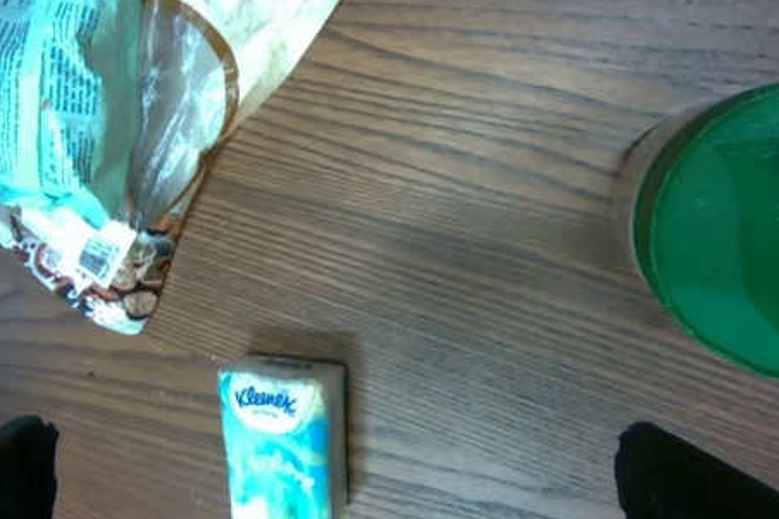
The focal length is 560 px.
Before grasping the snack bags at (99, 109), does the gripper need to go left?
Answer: yep
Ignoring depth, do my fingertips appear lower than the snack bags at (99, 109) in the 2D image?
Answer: yep
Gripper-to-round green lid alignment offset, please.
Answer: right: 91 mm; up: 25 mm
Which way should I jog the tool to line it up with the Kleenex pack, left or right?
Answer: left
